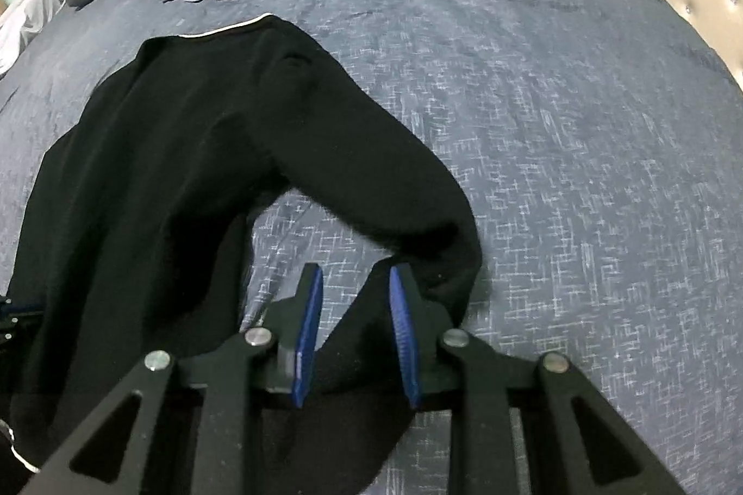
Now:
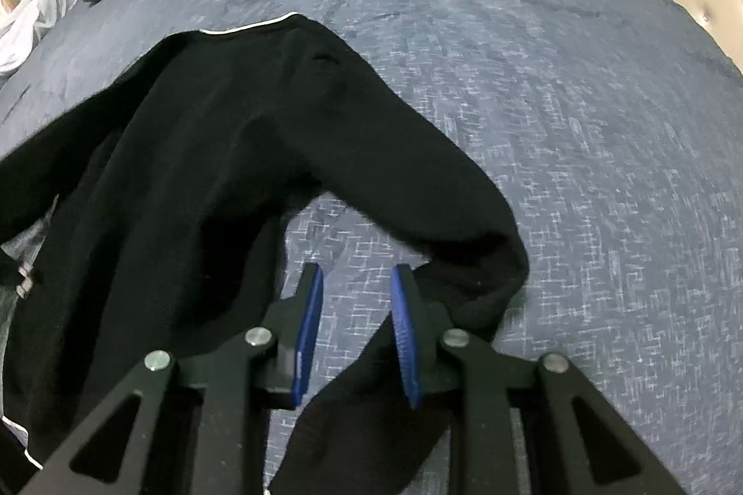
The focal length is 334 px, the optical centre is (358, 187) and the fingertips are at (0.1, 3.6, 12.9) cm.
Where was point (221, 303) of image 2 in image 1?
[191, 301]
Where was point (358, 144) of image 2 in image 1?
[321, 140]
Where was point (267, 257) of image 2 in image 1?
[235, 253]
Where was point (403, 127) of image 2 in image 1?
[369, 123]
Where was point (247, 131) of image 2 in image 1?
[216, 130]
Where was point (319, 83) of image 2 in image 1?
[289, 82]
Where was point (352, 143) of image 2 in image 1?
[315, 139]
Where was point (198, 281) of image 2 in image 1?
[168, 279]
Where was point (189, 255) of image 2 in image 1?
[162, 253]
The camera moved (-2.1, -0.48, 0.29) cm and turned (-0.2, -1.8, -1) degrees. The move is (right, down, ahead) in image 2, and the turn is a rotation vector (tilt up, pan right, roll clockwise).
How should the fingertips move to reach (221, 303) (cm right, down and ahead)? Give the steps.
In image 1: (191, 301)
Lens distortion: too large to triangulate
Depth by eye ≈ 23.5 cm
Right of the camera ≈ -10.8 cm
Down from the camera ≈ 9.1 cm
Offset = (right, down, depth) - fingertips = (-10.8, 9.1, 23.5) - (0.1, 3.6, 12.9) = (-10.9, 5.5, 10.6) cm
Between the fingers? no
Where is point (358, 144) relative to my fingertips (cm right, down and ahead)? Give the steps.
In image 1: (321, 140)
Lens distortion: small
With the camera's turn undone = (321, 140) rotated by (0.2, 1.8, 1) degrees = (332, 138)
Disparity in x = 332 - 358 = -26 px
Pixels from centre = 332 - 358 = -26 px
Depth = (focal length * move right - pixels from centre * move ahead) / disparity = (334 * (-2.1) - (-26) * 0.29) / (-26) = (-701.4 - (-7.54)) / (-26) = -693.86 / (-26) = 26.7 cm
Right of the camera = (x - centre x) * depth / focal length = (358 - 358) * 26.7 / 334 = 0.0 cm
Down from the camera = (y - centre y) * depth / focal length = (144 - 187) * 26.7 / 334 = -3.4 cm
Offset = (right, down, depth) - fingertips = (0.0, -3.4, 26.7) - (0.1, 3.6, 12.9) = (-0.1, -7.0, 13.8) cm
Between the fingers? no
